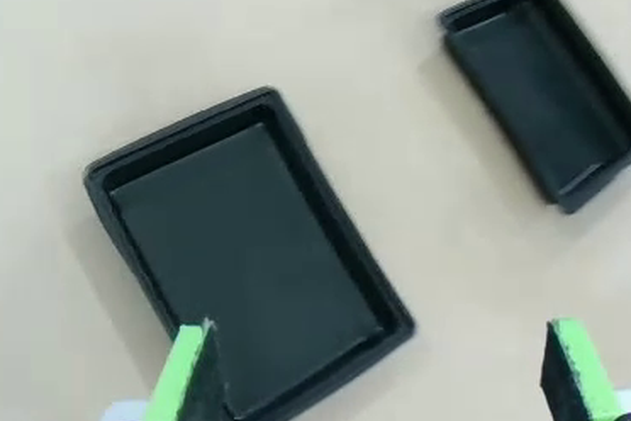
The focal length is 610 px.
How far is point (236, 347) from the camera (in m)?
0.358
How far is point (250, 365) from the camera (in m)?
0.356
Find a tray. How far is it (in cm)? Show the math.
Position in the image: (219, 209)
Endpoints: (175, 126), (326, 394)
Size in pixels = √((326 − 175)² + (394 − 126)²) = 308 px
True size ≈ 18.8 cm
Depth = focal length × true size ÷ size in pixels = 610 × 18.8 ÷ 308 = 37.2 cm
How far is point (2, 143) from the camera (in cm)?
34.9
